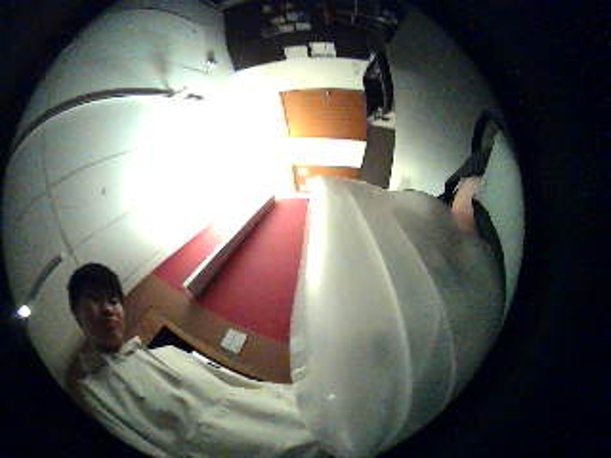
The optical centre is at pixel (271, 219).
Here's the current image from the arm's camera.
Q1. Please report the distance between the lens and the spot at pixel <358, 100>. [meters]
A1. 2.04 m

